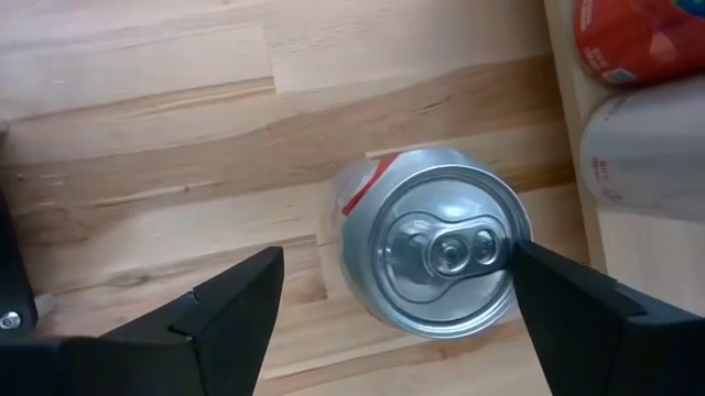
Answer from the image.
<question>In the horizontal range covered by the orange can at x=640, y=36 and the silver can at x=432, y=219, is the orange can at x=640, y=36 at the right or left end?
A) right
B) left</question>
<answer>A)</answer>
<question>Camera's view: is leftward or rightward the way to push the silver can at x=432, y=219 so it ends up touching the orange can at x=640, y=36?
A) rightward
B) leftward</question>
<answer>A)</answer>
